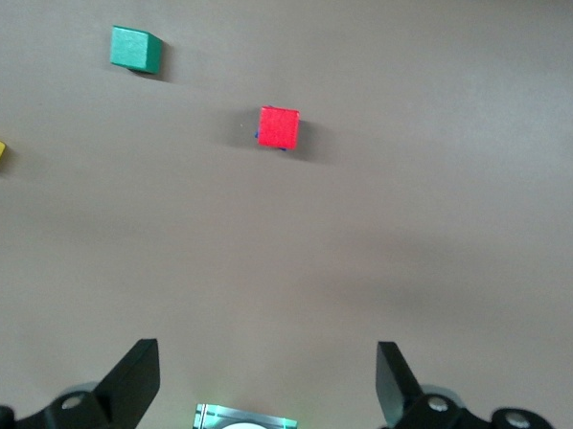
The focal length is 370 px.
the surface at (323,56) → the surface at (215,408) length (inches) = 25.6
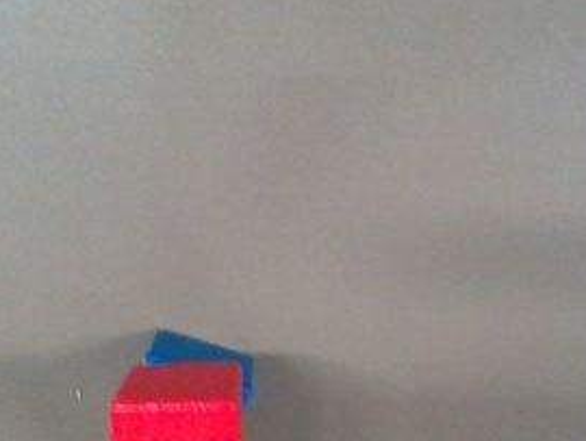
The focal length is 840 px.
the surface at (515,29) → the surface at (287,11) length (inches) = 4.1
